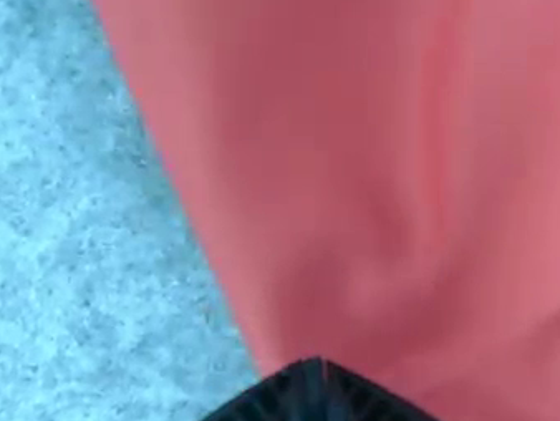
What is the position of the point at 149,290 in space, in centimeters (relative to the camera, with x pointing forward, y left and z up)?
(15.1, 2.5, -1.6)

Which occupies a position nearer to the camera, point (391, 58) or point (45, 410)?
point (391, 58)

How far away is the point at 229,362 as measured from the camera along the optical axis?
15.0cm

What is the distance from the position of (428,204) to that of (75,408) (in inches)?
3.38

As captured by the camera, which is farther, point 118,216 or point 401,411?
point 118,216

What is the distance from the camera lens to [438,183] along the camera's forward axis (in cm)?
12.0

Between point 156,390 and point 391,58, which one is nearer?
point 391,58

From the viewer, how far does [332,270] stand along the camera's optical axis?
0.123m

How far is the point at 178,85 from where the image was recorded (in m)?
0.123

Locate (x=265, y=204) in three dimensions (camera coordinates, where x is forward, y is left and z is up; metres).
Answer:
(0.124, 0.002, 0.001)

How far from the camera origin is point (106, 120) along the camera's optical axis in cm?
14.7

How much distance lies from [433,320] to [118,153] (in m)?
0.068

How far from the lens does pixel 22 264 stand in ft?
0.505

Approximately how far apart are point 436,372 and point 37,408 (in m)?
0.084

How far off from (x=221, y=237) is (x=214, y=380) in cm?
3.9

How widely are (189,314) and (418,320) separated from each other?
50 mm

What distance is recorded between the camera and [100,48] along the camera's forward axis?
146mm

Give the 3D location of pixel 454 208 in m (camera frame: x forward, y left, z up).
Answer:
(0.120, -0.028, 0.000)

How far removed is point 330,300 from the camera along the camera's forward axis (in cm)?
12.4

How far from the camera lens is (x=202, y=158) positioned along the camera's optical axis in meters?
0.125

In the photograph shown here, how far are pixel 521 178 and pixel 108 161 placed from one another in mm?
78
